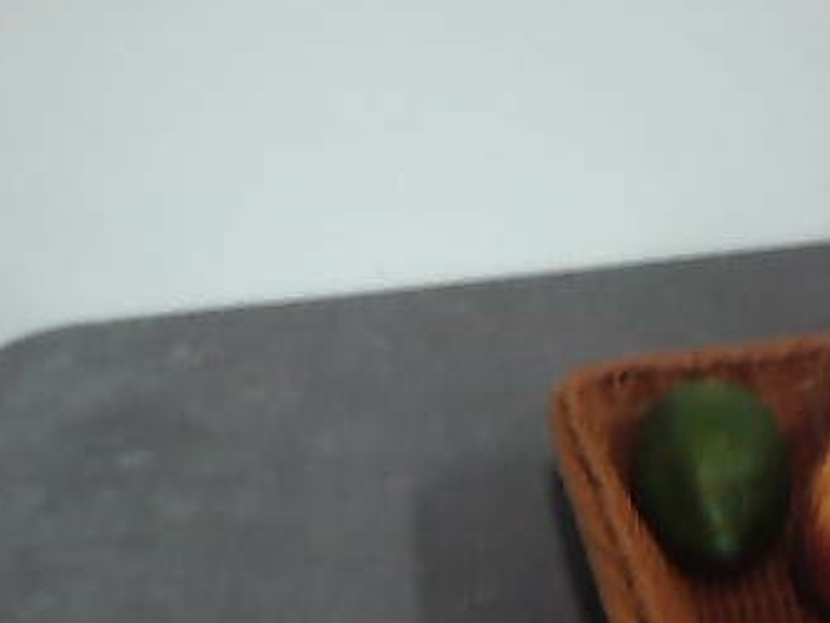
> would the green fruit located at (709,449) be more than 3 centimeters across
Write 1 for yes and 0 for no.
1
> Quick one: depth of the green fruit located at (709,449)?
I'd estimate 39.4 centimeters.
